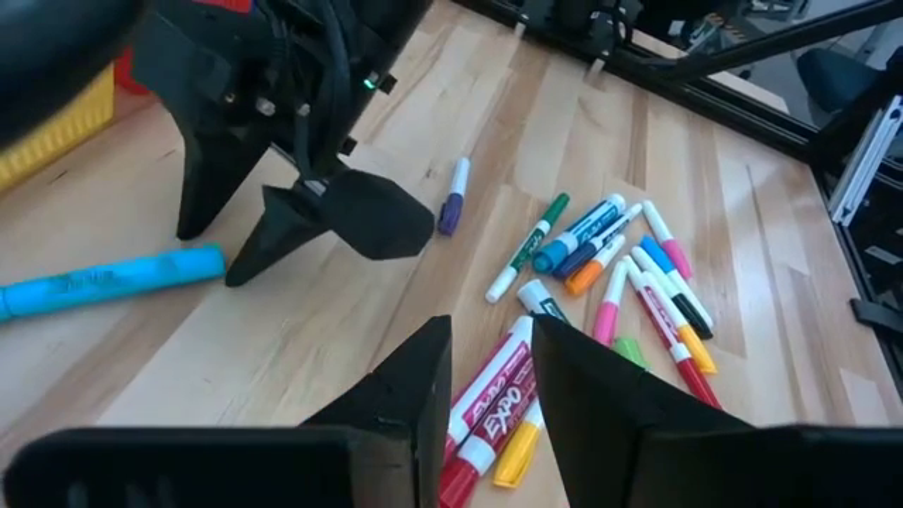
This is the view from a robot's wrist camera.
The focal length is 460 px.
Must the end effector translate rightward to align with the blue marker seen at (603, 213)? Yes.
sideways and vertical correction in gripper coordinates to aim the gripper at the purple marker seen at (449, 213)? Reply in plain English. It's 1.5 cm left and 2.8 cm down in the gripper's frame.
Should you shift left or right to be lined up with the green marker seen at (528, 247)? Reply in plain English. Pretty sure it's right.
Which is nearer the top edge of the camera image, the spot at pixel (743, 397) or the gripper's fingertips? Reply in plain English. The gripper's fingertips are closer to the top edge than the spot at pixel (743, 397).
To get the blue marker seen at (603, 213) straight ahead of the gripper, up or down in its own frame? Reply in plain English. To aim directly at the blue marker seen at (603, 213), the end effector must shift, in its own frame, down.
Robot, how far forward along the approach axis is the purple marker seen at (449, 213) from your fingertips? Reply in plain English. About 22.9 cm, forward only.
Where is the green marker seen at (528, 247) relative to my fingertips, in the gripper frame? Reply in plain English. In the end effector's own frame, reaching the green marker seen at (528, 247) takes a move of 4.3 cm right, 5.2 cm down and 22.3 cm forward.
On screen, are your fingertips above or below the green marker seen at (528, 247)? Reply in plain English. The fingertips appear below the green marker seen at (528, 247) in the image.
